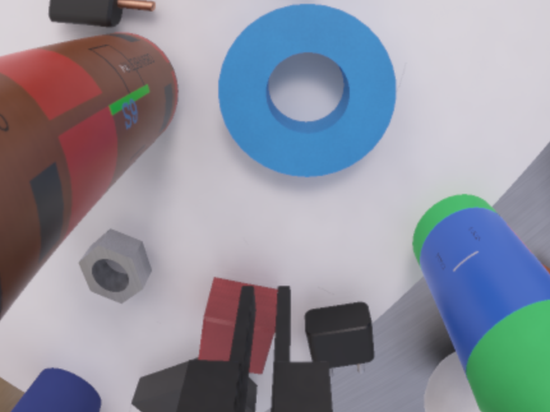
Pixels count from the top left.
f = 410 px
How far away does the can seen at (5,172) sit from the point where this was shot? 6.0 cm
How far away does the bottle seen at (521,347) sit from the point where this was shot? 10.4 cm
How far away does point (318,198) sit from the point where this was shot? 19.2 cm
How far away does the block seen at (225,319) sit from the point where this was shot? 18.6 cm
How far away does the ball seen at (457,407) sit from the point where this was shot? 19.2 cm
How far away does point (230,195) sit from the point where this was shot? 19.3 cm
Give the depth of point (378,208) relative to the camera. 19.3 cm
